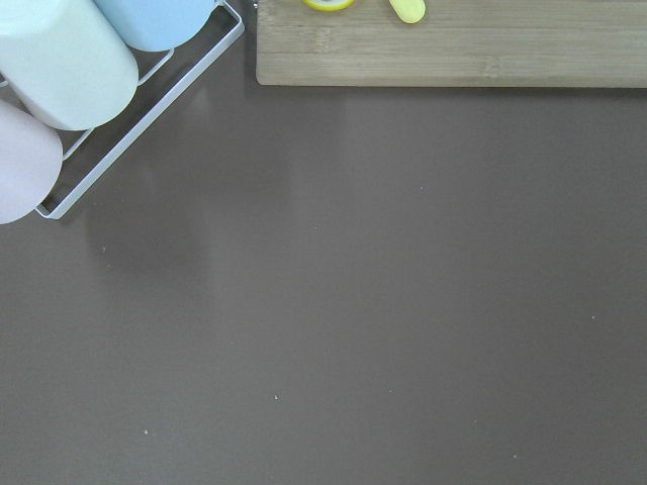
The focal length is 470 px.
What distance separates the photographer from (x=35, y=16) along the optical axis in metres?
0.241

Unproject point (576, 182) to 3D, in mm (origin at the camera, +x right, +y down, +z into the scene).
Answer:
(204, -51, 379)

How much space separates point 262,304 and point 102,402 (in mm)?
153

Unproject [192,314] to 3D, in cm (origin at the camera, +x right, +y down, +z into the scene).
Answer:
(-10.7, 5.7, 38.3)

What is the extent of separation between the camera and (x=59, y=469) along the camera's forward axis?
381mm

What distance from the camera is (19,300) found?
38.7cm

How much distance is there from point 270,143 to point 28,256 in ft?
0.723

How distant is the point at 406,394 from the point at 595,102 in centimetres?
28.2

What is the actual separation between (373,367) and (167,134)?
254 mm

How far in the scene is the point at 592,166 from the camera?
379mm

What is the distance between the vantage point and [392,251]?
1.249ft

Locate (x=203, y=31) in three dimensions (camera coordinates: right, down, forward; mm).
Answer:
(-98, -175, 385)

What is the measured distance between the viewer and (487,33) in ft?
1.211

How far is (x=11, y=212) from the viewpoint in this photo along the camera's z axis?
0.941 feet

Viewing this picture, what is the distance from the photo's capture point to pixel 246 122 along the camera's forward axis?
0.387 m

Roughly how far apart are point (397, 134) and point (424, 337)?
166 millimetres

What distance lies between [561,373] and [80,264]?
0.400 m

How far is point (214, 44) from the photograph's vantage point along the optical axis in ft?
1.266
